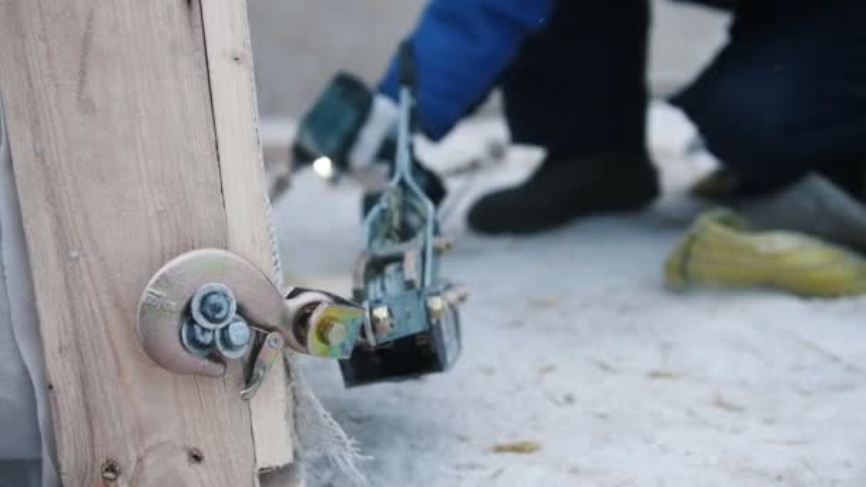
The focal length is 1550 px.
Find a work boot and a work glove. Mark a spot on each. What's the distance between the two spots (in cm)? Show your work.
Work boot: pixel (567, 192), depth ~ 228.4 cm
Work glove: pixel (762, 259), depth ~ 184.2 cm
Gap across the image ~ 21.5 cm
Depth gap = 228.4 - 184.2 = 44.2 cm
Distance = sqrt(gap across the image**2 + depth gap**2) = sqrt(21.5**2 + 44.2**2) = 49.2 cm
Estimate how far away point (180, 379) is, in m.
1.248
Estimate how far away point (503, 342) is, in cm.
177.1
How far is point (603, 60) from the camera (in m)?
2.331
